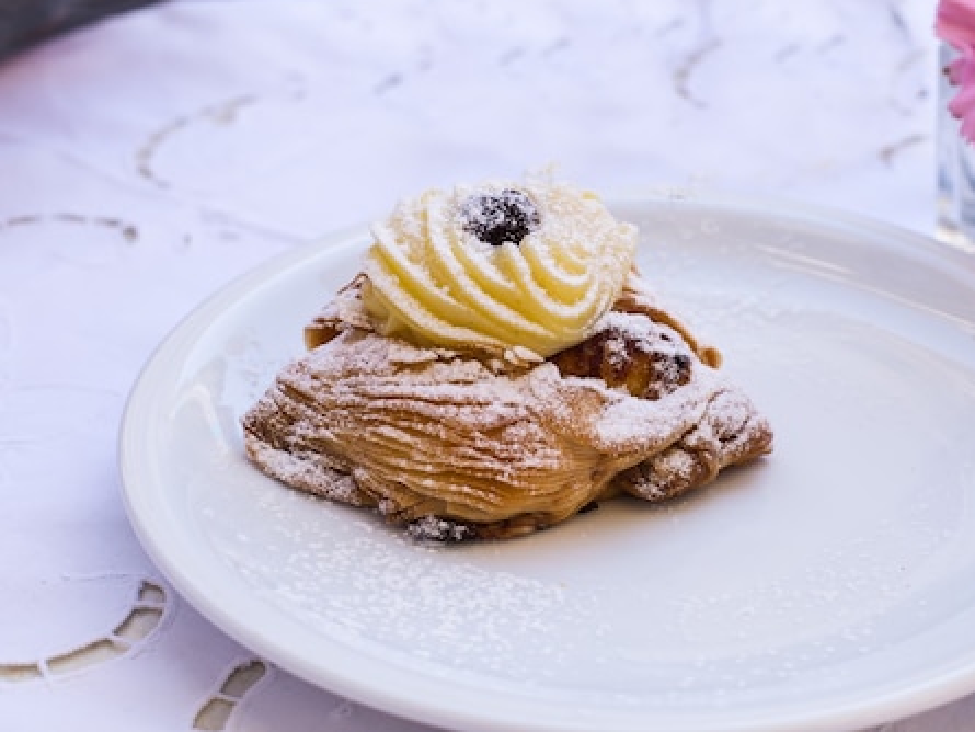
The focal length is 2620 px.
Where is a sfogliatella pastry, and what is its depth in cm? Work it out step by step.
Position in the image: (498, 375)
Endpoints: (274, 380), (717, 367)
Size in pixels = √((717 - 274)² + (380 - 367)²) = 443 px
Physical size ≈ 8.6 cm
Distance = focal length · physical size / size in pixels = 2620 · 8.6 / 443 = 50.9 cm
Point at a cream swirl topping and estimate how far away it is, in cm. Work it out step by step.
Position in the image: (498, 268)
Endpoints: (366, 277), (632, 257)
Size in pixels = √((632 - 366)² + (277 - 257)²) = 267 px
Physical size ≈ 5.2 cm
Distance = focal length · physical size / size in pixels = 2620 · 5.2 / 267 = 51.0 cm
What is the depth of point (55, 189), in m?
0.639
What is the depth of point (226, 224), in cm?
63.5
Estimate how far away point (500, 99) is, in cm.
69.9
